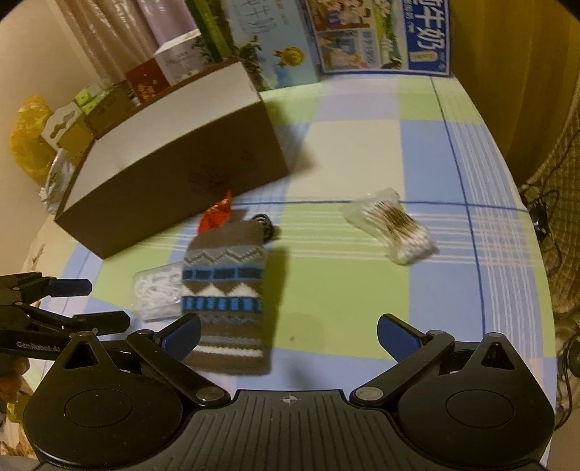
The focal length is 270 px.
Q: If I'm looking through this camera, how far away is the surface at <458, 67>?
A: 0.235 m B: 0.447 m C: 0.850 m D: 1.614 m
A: B
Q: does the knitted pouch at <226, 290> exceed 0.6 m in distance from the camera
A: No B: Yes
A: A
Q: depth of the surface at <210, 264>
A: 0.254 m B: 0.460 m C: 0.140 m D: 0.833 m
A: A
